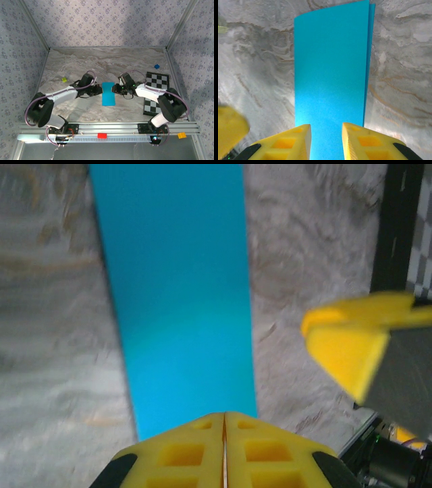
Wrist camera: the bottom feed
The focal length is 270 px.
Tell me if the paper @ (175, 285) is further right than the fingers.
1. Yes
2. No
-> 2
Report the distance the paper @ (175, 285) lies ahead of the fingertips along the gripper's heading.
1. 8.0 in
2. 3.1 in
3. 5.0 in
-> 2
